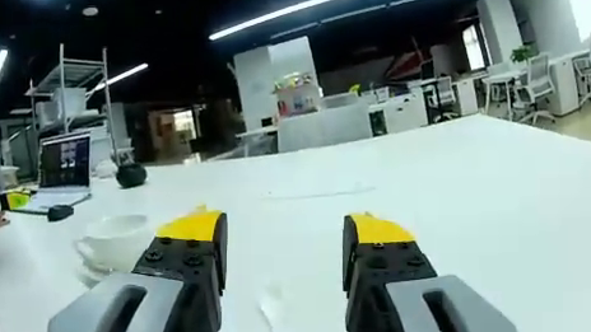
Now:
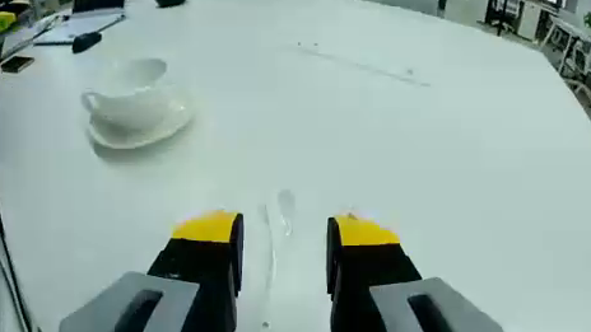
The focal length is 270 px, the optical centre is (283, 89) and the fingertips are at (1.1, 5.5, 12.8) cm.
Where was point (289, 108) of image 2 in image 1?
[260, 237]
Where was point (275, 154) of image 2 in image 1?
[256, 267]
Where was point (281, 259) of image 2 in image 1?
out of view
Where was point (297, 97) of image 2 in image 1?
[265, 229]
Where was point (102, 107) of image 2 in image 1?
[97, 249]
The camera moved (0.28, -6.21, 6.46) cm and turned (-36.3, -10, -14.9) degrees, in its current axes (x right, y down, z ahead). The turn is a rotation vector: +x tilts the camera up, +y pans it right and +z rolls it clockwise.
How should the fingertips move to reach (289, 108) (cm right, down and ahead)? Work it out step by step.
Match in image 1: (260, 237)
Lens distortion: too large to triangulate
Depth ≈ 35.4 cm
Right of the camera = (x − centre x) × depth ÷ focal length = (289 − 283) × 35.4 ÷ 270 = 0.8 cm
Down from the camera = (y − centre y) × depth ÷ focal length = (108 − 89) × 35.4 ÷ 270 = 2.5 cm
Offset = (right, down, depth) − fingertips = (0.8, 2.5, 35.4) − (1.1, 5.5, 12.8) = (-0.3, -3.0, 22.6) cm
Would closing now pinch that exact spot? no
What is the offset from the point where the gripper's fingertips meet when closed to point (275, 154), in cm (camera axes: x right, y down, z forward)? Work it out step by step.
Match in image 1: (256, 267)
Lens distortion: too large to triangulate
Depth ≈ 28.1 cm
Right of the camera ≈ -0.9 cm
Down from the camera ≈ 7.0 cm
Offset = (right, down, depth) − fingertips = (-0.9, 7.0, 28.1) − (1.1, 5.5, 12.8) = (-2.0, 1.5, 15.3) cm
Would closing now pinch that exact spot? no
